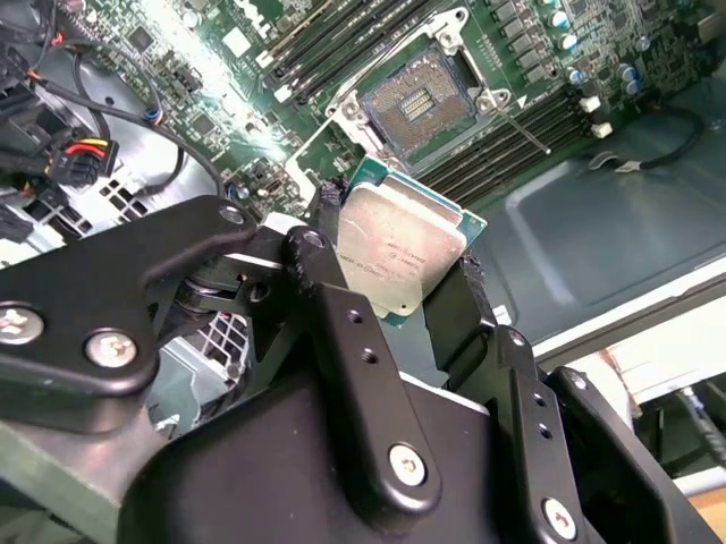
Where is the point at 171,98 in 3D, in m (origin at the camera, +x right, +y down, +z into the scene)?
(-0.122, -0.111, 0.287)

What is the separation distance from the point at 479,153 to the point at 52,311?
0.932ft

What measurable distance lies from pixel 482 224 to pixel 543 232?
0.471ft

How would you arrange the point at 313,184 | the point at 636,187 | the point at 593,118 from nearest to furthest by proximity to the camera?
the point at 636,187 < the point at 593,118 < the point at 313,184

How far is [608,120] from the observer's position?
282 millimetres

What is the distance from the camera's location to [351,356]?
76mm

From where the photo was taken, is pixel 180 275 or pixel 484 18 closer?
pixel 180 275

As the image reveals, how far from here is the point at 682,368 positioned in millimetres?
458

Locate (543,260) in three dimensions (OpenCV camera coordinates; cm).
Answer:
(10.5, -0.6, 25.7)

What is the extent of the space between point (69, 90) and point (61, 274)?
281 millimetres

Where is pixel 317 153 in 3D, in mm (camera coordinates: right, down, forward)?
(-31, -80, 308)

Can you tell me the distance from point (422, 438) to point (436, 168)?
10.43 inches

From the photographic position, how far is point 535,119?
290 millimetres

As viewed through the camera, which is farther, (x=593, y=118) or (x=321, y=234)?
(x=593, y=118)

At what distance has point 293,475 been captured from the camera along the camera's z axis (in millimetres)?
61

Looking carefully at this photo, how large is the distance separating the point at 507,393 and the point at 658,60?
10.99 inches

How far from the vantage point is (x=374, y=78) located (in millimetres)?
278

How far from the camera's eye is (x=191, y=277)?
0.329 ft

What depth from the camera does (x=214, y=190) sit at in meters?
0.339

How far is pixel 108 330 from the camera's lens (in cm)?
6.3

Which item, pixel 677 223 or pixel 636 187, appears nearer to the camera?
pixel 677 223

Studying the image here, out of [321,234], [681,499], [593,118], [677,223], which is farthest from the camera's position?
[593,118]

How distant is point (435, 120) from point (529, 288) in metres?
0.125
